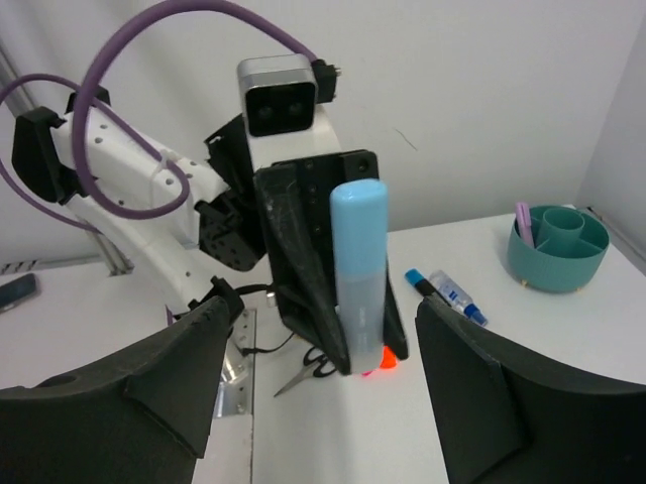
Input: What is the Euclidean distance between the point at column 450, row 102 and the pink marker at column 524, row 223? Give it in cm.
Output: It's about 28.6 cm.
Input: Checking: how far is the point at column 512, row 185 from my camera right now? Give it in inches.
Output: Close to 36.7 in.
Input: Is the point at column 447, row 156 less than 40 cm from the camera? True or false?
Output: false
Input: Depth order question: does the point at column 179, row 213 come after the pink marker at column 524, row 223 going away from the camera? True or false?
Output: false
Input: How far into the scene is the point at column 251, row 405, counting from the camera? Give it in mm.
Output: Somewhere near 583 mm.
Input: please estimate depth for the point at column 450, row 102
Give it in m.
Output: It's about 0.793 m away.
